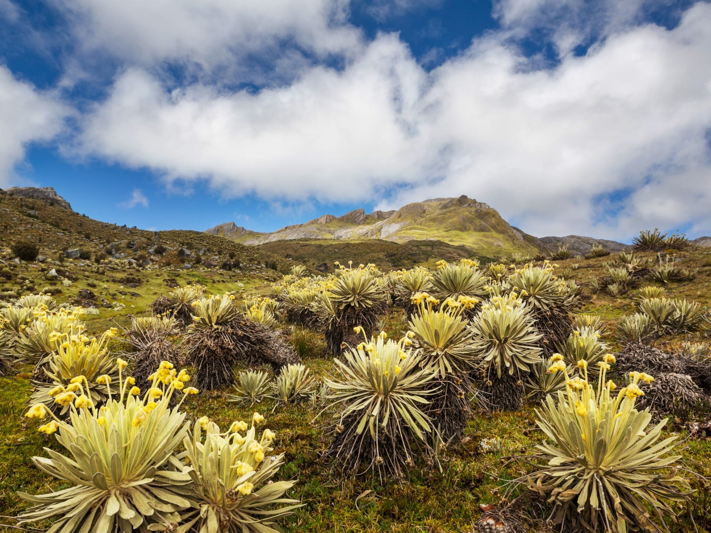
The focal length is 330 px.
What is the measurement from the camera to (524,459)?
361 cm

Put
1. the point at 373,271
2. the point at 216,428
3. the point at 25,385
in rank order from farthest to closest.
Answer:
the point at 373,271
the point at 25,385
the point at 216,428

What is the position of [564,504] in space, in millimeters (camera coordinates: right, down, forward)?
(1673, 1937, 2660)

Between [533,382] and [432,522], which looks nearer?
[432,522]

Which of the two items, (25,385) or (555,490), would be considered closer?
(555,490)

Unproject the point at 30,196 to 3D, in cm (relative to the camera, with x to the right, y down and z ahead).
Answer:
(-6388, -1346, 6151)

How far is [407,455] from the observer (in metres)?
3.40

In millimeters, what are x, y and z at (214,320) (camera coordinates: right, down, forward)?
(-2788, 1095, 6256)

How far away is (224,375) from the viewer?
6.38m

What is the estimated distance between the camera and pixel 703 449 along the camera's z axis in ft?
12.6

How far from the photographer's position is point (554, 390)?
5.11m

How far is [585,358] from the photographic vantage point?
5365mm

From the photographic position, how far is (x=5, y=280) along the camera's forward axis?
52.7 ft

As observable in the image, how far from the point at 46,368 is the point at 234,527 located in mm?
4349

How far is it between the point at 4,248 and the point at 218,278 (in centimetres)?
1478

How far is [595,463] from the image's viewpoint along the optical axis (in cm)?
256

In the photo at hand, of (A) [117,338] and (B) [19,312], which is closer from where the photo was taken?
(A) [117,338]

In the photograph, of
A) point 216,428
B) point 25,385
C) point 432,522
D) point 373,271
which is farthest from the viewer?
point 373,271

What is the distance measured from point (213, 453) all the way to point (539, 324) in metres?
5.82

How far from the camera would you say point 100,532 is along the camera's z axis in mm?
1804

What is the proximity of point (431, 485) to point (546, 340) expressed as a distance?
3.46 metres

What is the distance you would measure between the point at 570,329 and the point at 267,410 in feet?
18.4

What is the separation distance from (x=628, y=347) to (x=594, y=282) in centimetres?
755
